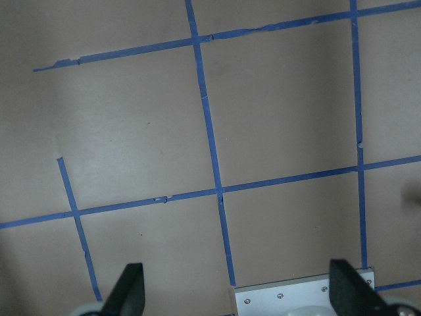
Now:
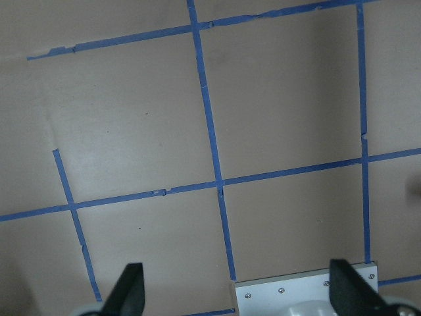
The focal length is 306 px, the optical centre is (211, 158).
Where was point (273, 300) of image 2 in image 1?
[272, 306]
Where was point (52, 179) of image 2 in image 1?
[57, 186]
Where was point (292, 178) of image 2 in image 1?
[290, 186]
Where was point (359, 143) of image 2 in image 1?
[355, 152]
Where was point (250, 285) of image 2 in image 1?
[250, 290]
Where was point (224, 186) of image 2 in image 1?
[224, 193]
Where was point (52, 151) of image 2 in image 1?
[57, 159]
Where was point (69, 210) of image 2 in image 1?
[72, 217]
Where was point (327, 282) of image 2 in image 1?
[325, 288]
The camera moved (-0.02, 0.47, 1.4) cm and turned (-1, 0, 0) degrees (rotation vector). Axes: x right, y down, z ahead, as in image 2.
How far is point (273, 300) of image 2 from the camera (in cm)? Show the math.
In image 1: (272, 306)
Lens distortion: small
Corrected for the turn = (272, 306) rotated by (1, 0, 0) degrees = (271, 299)
Disparity in x = 271 − 273 = -2 px, too small to triangulate
Depth ≈ 55.3 cm
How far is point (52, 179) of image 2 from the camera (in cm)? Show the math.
In image 1: (57, 186)
Lens distortion: small
Corrected for the turn = (57, 186) rotated by (1, 0, 0) degrees = (57, 181)
Disparity in x = 57 − 52 = 5 px, too small to triangulate
Depth ≈ 49.4 cm
